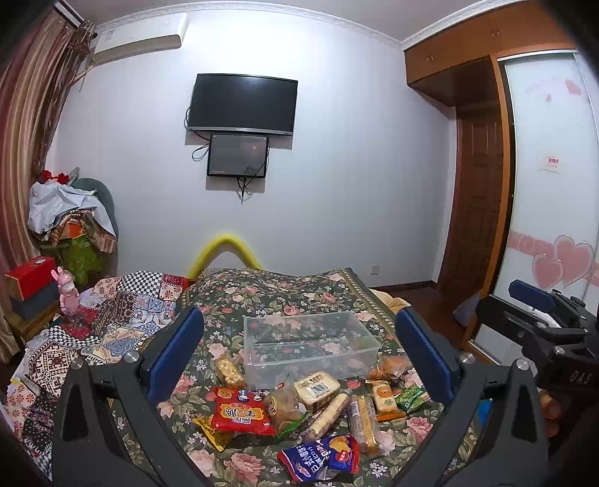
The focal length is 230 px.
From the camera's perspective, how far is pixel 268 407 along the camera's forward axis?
0.897 ft

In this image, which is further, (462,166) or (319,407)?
(462,166)

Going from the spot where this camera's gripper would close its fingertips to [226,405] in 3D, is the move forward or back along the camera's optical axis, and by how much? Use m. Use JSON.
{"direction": "forward", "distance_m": 0.133}

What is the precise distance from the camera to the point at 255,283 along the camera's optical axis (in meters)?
0.795

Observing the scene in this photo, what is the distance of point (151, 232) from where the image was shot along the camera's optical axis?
4.644 feet

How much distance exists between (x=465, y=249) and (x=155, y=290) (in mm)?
2489

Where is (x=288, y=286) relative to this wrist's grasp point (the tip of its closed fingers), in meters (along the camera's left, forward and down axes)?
(0.045, 0.762, 0.137)

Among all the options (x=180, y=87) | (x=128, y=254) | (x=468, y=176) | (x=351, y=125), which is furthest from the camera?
(x=468, y=176)

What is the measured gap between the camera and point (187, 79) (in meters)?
1.218

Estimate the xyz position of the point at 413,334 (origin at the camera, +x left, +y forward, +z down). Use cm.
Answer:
(-5.4, 9.3, 4.3)

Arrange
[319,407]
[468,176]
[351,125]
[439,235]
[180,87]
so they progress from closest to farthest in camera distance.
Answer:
[319,407] < [180,87] < [351,125] < [468,176] < [439,235]

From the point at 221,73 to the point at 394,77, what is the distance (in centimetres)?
152.2

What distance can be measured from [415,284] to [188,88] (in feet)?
9.070

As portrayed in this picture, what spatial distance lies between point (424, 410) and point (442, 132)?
99.70 inches

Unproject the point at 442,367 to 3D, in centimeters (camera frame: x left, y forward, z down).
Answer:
(-5.4, 6.6, 4.8)

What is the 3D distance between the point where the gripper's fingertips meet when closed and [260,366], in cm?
27.5

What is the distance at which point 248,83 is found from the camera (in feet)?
4.231

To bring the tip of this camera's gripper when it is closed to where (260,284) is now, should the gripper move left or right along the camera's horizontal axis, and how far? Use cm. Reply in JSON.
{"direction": "left", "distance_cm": 13.6}

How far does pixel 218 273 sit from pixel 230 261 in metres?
0.783

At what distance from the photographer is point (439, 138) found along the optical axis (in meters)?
1.896

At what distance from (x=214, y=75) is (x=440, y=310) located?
2655 mm

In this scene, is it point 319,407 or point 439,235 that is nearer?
point 319,407

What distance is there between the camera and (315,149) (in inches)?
63.36

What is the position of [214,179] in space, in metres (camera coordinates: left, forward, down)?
(0.588, 1.472, -0.433)

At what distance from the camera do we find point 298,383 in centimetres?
33.5

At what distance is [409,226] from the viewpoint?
2024mm
